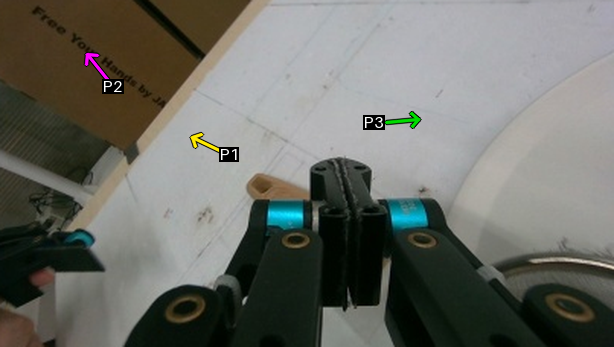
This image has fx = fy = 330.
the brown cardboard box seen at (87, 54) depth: 1.457 meters
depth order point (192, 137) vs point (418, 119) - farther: point (192, 137)
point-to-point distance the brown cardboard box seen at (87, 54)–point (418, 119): 1.726 meters
